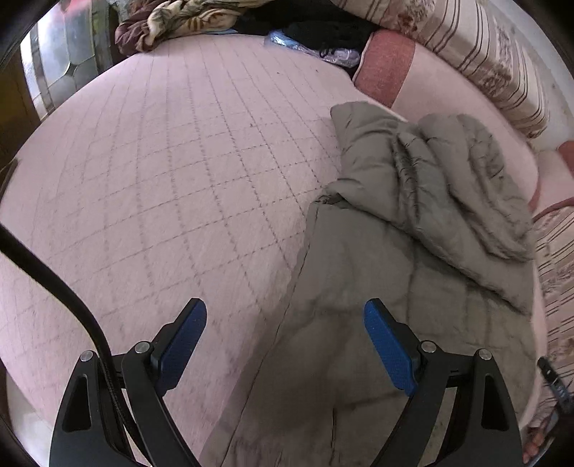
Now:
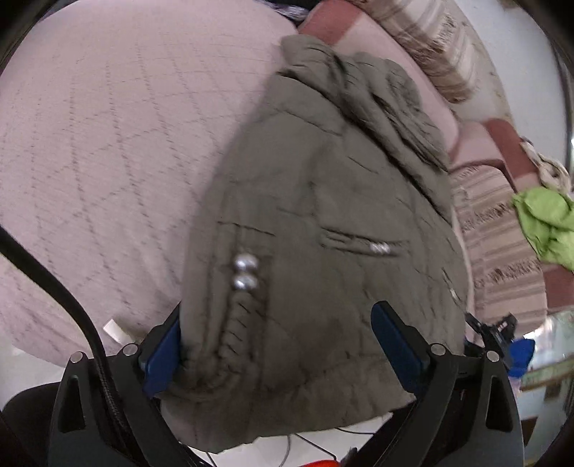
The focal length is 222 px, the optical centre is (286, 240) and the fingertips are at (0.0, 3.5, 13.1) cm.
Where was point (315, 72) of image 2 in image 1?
[373, 193]
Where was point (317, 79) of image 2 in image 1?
[376, 204]
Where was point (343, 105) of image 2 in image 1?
[413, 237]
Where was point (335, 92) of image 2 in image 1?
[402, 218]
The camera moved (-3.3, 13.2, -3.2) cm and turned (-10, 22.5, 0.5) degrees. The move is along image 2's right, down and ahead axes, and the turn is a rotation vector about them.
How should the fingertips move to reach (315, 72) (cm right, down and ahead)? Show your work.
Same point in image 1: (373, 193)
Lens distortion: too large to triangulate
Depth ≈ 21.2 cm
Right of the camera ≈ 3.5 cm
Down from the camera ≈ -20.5 cm
Offset = (right, down, depth) - fingertips = (3.5, -20.5, 21.2) - (0.0, 3.5, 13.1) = (3.5, -24.0, 8.1) cm
Would the fingertips close on that exact spot? no
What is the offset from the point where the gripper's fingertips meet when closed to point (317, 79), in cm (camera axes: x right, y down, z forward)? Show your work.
Same point in image 1: (376, 204)
Lens distortion: too large to triangulate
Depth ≈ 21.5 cm
Right of the camera ≈ 3.8 cm
Down from the camera ≈ -19.6 cm
Offset = (right, down, depth) - fingertips = (3.8, -19.6, 21.5) - (0.0, 3.5, 13.1) = (3.8, -23.1, 8.4) cm
Would the fingertips close on that exact spot? no
